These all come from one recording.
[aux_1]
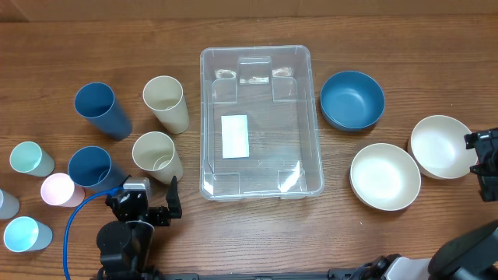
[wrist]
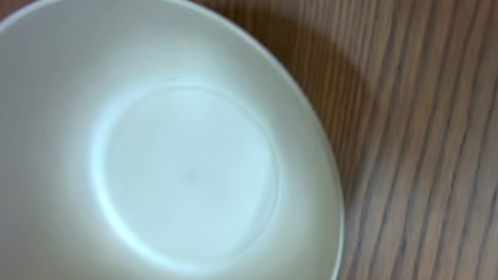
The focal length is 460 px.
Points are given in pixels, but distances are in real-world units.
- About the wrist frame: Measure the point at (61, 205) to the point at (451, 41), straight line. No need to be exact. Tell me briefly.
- Roughly 21 cm.
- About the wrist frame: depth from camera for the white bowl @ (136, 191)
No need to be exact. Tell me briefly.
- That's 25 cm.
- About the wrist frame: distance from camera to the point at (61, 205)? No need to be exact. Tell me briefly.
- About 25 cm.
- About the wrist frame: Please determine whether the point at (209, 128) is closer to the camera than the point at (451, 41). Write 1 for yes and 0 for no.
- 0
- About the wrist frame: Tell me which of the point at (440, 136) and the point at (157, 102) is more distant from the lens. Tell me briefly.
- the point at (157, 102)
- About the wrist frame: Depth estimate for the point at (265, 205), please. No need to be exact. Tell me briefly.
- 23 cm or so.
